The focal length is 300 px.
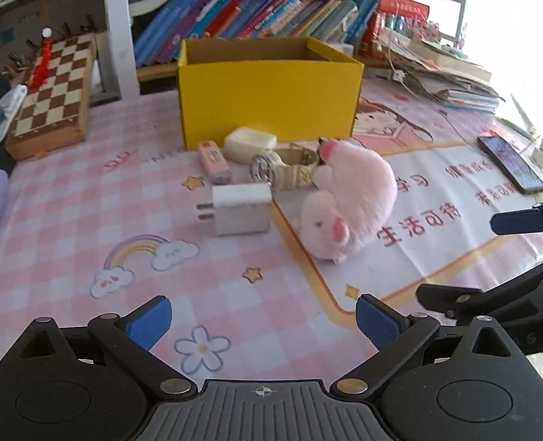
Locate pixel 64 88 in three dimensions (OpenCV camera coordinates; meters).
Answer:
(-0.346, -0.226, 0.383)

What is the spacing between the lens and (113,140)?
0.401m

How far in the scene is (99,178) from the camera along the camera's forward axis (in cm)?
33.1

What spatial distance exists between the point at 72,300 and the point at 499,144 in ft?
2.285

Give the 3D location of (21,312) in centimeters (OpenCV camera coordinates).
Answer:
(-22.3, 8.2, 19.1)

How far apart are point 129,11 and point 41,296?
53.1cm

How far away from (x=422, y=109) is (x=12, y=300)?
0.752 meters

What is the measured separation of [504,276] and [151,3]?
2.352 feet

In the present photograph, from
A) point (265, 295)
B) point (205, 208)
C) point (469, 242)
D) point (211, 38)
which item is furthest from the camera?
point (211, 38)

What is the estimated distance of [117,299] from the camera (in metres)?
0.216

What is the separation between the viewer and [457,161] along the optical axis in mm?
415

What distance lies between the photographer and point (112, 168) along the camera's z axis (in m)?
0.347

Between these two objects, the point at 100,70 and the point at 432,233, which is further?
the point at 100,70

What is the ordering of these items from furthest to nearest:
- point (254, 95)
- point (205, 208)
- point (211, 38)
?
point (211, 38), point (254, 95), point (205, 208)

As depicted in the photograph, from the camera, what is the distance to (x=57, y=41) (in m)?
0.425

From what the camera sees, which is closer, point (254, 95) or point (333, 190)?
point (333, 190)

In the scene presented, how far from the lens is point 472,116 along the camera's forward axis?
597 millimetres

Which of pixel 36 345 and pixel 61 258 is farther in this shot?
pixel 61 258

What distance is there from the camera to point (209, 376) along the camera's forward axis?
180mm

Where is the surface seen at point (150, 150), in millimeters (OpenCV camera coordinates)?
(-164, -95, 377)

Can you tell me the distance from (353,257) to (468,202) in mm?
209

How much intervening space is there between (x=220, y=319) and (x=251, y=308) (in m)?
0.026

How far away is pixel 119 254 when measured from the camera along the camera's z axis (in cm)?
25.0
